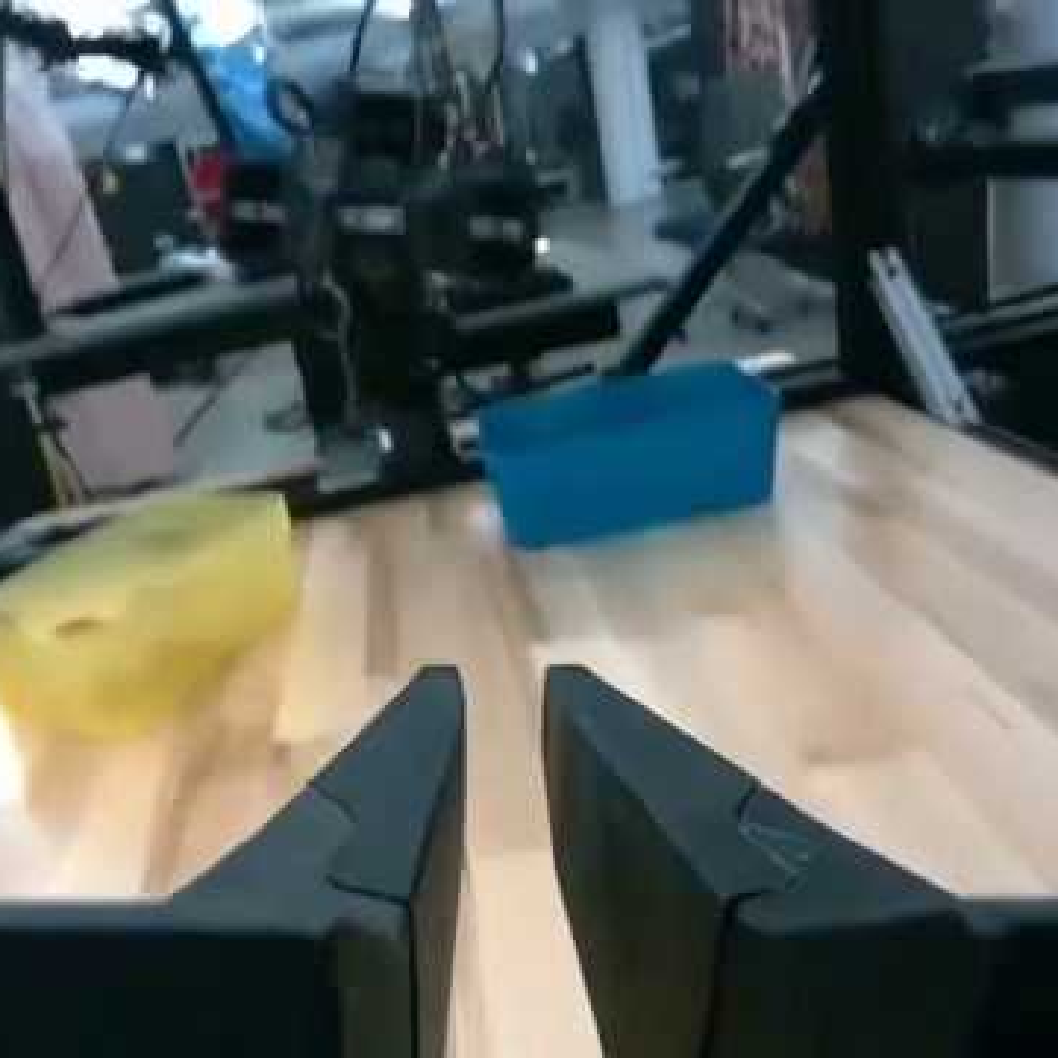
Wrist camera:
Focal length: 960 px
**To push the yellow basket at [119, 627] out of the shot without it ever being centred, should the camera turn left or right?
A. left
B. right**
B

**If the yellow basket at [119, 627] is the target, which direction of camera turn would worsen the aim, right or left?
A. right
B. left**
A

